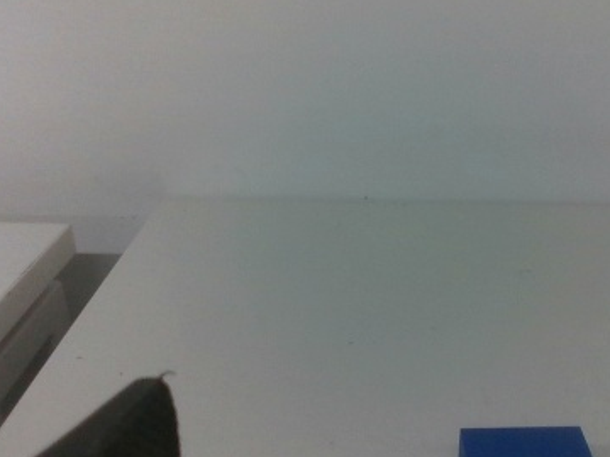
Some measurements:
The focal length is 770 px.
**Question:** What is the distance between the camera and point (x=195, y=107)?
**Answer:** 622 mm

**Question:** Point (x=246, y=346) nearer to the lens than point (x=483, y=237)? Reply YES or NO.
**Answer:** YES

**Question:** Which is more close to camera, point (x=414, y=346) or point (x=463, y=56)?
**Answer:** point (x=414, y=346)

**Question:** Range to point (x=565, y=7)?
**Answer:** 550 mm

**Question:** Distance between point (x=414, y=346) and point (x=463, y=56) please
**Answer:** 242 mm

**Question:** Please report the distance between the lens and point (x=151, y=364).
**Answer:** 450 mm

